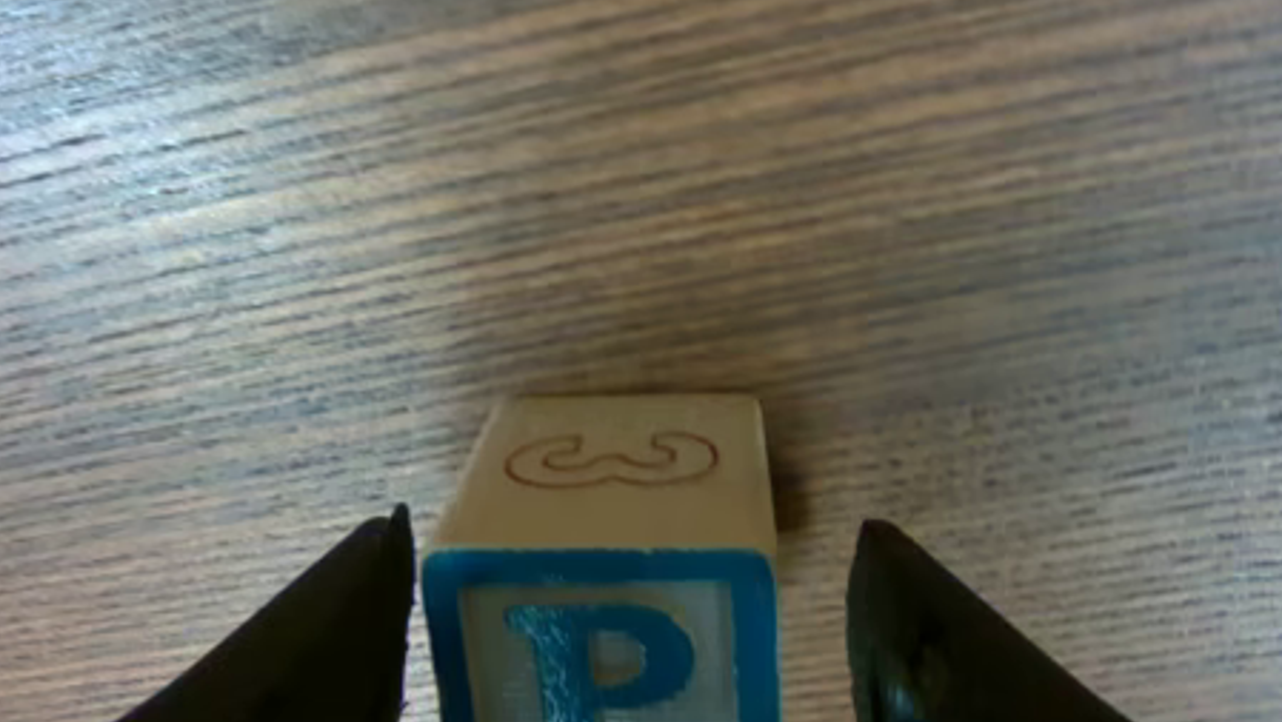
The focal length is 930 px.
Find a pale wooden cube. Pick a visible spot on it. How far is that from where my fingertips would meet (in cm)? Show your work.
Where the fingertips would meet: pixel (628, 566), depth ~ 9.5 cm
Pale wooden cube: pixel (598, 557), depth ~ 7.4 cm
Forward = object depth - fingertip depth = 7.4 - 9.5 = -2.1 cm
Right of the fingertips ~ -0.2 cm
Down from the fingertips ~ -0.8 cm
Distance = sqrt(forward**2 + right**2 + down**2) = sqrt((-2.1)**2 + (-0.2)**2 + (-0.8)**2) = 2.3 cm
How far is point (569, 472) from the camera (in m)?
0.09
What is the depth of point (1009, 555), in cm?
10.3
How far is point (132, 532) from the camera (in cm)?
11.2
